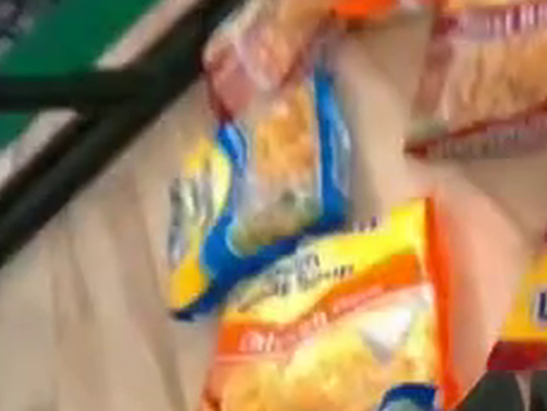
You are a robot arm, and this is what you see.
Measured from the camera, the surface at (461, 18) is 36.8 cm away.
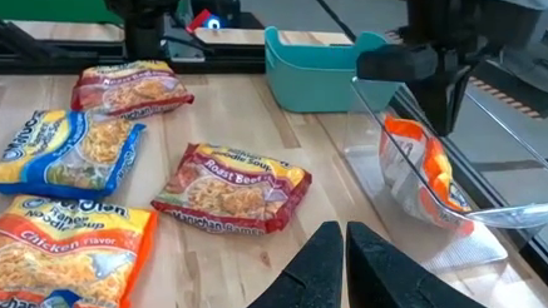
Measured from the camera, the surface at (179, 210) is 40.1 cm away.
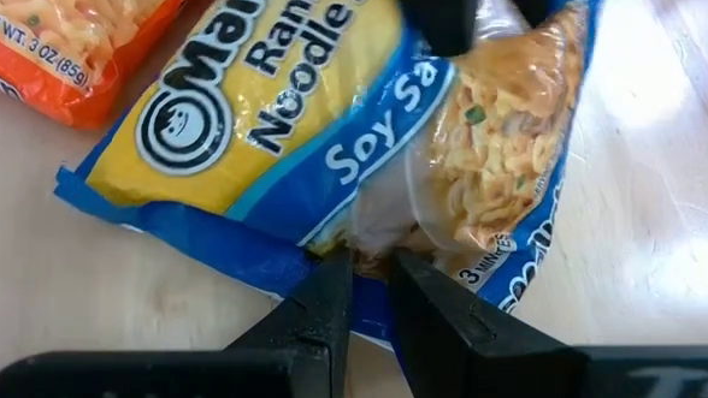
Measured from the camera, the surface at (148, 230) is 8.9 cm away.
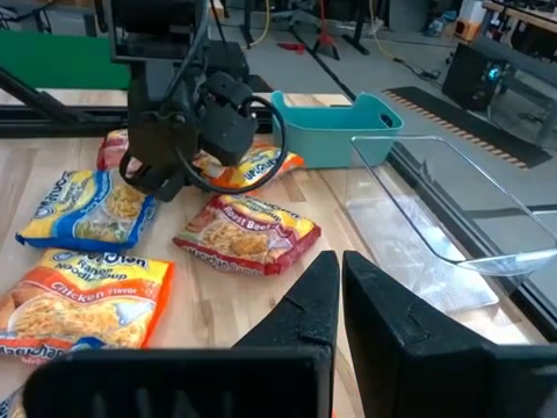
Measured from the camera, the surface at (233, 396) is 3.6 cm away.
